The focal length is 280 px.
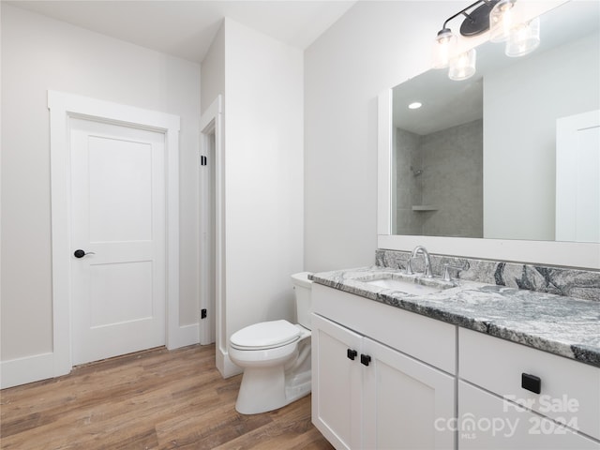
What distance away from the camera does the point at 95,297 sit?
2.33 m

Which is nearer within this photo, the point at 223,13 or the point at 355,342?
the point at 355,342

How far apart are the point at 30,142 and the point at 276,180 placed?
177 centimetres

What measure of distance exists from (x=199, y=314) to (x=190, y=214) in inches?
37.4

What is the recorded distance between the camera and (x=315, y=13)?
80.0 inches

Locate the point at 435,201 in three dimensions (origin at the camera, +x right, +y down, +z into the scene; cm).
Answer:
(72, -13, 150)

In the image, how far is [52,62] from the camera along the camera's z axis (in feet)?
6.86

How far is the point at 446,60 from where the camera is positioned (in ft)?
4.45

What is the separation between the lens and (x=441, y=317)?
837 millimetres

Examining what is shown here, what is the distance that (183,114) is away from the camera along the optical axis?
261cm

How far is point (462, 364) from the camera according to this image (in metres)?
0.80

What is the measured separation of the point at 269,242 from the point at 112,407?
144 cm

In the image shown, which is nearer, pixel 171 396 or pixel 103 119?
pixel 171 396

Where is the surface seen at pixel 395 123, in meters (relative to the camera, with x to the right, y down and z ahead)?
(0.56, -0.60, 1.66)

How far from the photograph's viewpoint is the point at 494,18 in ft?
3.87

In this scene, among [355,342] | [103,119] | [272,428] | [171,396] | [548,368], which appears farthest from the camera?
[103,119]

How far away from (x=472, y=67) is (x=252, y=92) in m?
1.50

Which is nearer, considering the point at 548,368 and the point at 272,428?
the point at 548,368

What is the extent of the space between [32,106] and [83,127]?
313 mm

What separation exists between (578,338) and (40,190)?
2.91 metres

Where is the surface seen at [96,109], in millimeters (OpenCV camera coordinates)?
(-1612, -915, 2232)

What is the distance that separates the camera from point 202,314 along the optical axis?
8.70 ft

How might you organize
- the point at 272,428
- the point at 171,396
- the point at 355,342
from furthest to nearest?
the point at 171,396
the point at 272,428
the point at 355,342
